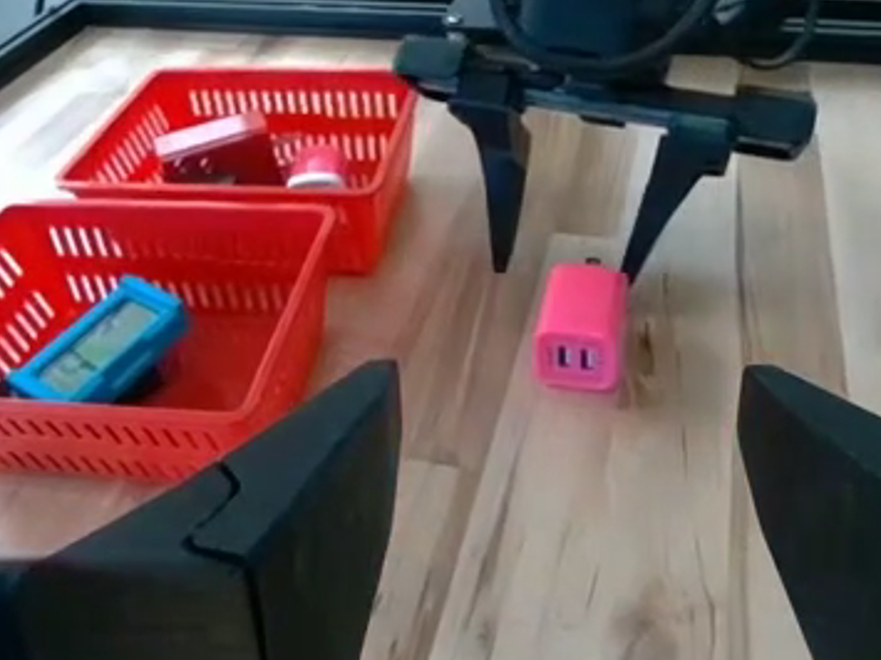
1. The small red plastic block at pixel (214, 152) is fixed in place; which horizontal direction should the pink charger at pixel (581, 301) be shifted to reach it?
Left
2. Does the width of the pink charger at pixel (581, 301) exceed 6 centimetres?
No
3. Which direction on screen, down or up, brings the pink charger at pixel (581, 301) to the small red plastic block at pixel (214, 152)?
Up
